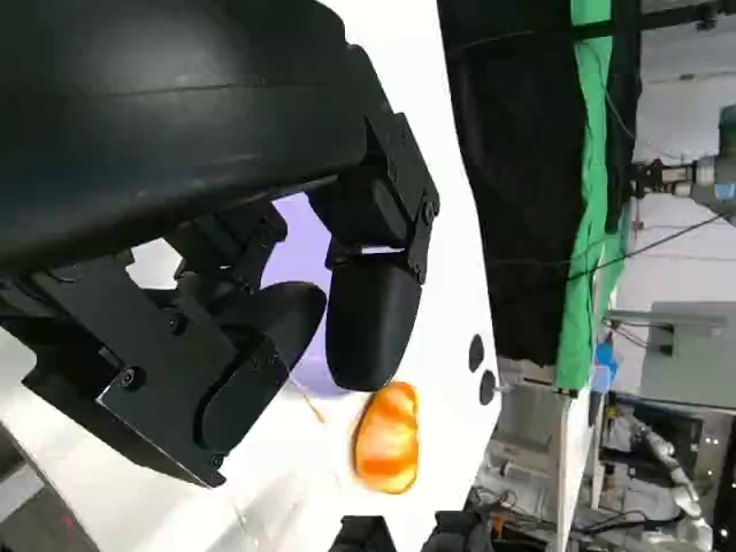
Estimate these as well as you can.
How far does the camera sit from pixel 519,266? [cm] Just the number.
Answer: 94.5
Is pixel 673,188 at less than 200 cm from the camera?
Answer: yes
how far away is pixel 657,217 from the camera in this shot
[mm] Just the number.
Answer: 1687
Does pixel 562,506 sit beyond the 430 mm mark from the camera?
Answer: yes
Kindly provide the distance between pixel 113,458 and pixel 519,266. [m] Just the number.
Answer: 0.850
